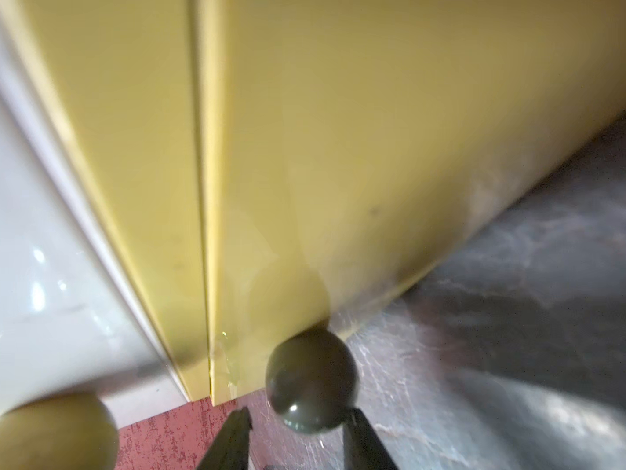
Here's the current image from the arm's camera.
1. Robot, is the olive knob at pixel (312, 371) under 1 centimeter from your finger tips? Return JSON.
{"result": false}
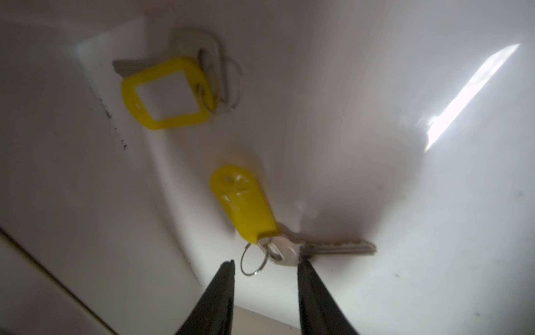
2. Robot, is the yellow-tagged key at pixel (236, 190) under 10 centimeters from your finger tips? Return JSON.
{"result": true}
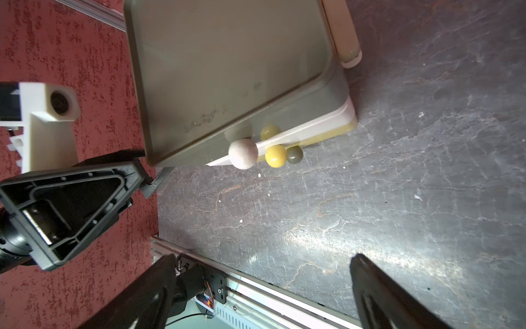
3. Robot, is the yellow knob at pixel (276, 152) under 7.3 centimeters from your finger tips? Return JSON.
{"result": false}
